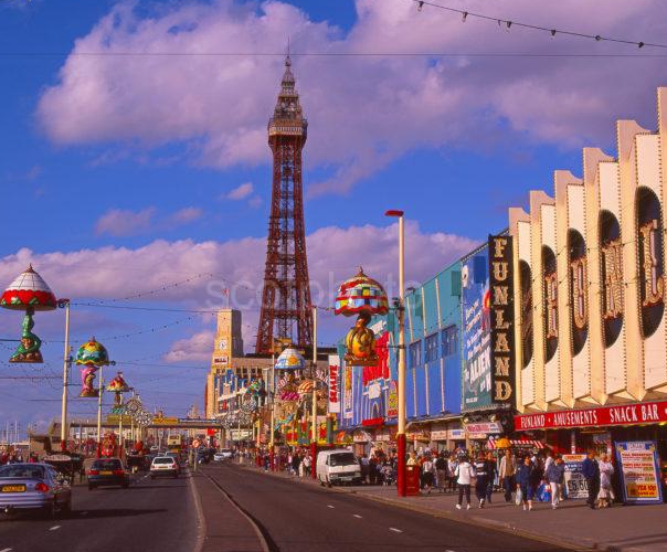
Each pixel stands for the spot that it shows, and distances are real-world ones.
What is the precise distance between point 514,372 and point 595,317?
8.87m

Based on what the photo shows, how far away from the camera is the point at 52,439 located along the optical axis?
74891 millimetres

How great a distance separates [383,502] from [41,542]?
20.2 m

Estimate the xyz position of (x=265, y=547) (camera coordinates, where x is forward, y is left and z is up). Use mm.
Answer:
(17213, 1126, -4498)

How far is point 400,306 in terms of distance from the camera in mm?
39909

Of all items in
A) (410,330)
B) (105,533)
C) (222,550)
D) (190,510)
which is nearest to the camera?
(222,550)

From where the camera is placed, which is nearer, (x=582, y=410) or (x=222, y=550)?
(x=222, y=550)

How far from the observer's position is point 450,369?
54.8 meters

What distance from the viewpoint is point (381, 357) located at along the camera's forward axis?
7035 cm

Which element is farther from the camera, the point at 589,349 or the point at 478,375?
the point at 478,375

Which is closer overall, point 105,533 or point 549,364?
point 105,533

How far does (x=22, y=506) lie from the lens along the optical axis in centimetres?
2594

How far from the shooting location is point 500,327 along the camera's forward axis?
45.8 meters

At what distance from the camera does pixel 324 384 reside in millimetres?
76361

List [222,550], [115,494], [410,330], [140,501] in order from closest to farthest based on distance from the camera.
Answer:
[222,550] < [140,501] < [115,494] < [410,330]

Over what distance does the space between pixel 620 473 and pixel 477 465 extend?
432cm

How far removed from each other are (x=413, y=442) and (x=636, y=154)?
33.5m

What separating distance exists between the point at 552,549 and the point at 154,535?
8027mm

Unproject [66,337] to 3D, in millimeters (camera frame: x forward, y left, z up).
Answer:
(64418, 16548, -3803)

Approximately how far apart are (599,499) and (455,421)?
75.5 feet

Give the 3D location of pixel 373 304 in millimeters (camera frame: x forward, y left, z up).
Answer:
(41332, -1595, -1117)

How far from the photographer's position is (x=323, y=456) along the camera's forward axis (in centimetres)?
5476

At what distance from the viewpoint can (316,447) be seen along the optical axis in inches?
2563
